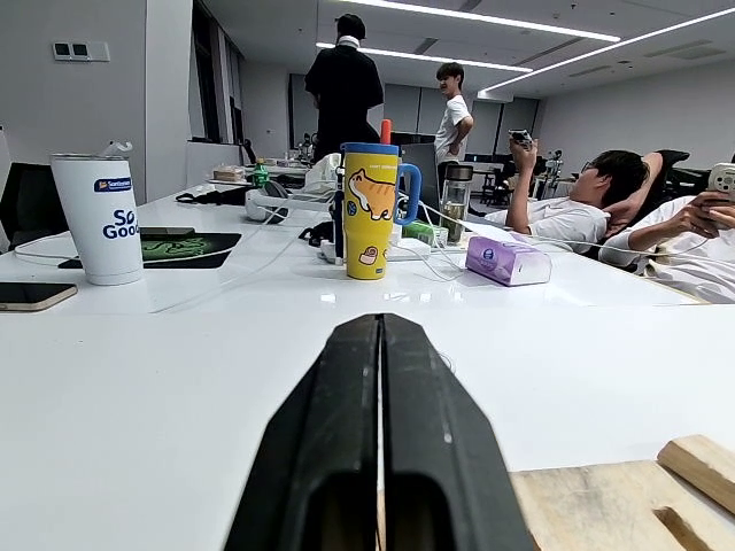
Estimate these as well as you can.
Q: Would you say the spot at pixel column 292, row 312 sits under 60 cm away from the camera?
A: yes
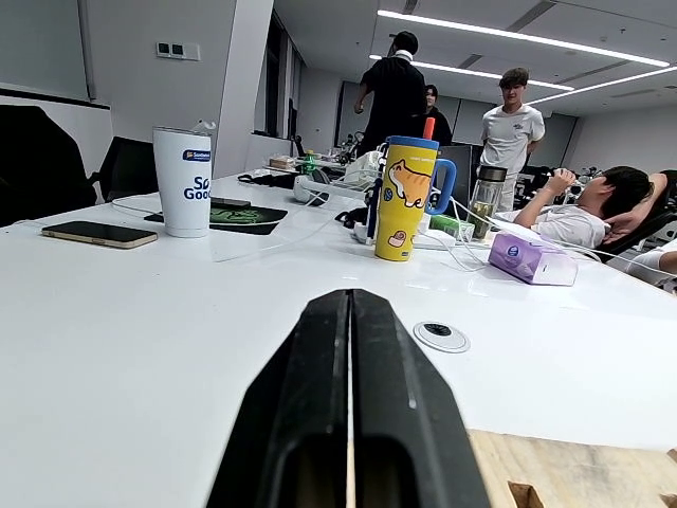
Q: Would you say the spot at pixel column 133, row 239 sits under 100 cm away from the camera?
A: yes
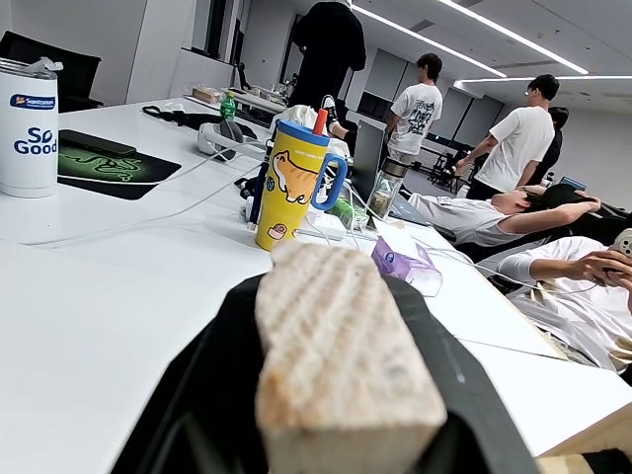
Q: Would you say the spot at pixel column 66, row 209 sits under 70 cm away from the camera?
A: yes
